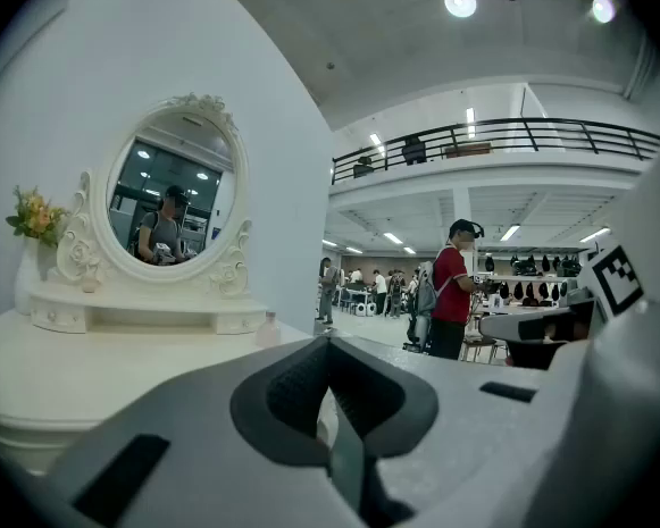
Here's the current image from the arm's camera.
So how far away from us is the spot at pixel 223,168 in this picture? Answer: about 54.4 cm
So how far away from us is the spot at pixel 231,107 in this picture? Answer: about 48.8 cm
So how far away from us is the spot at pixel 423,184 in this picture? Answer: about 230.9 cm
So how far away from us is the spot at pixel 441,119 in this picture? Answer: about 280.5 cm
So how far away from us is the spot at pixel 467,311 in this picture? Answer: about 101.9 cm
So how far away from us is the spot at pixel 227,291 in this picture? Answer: about 57.5 cm
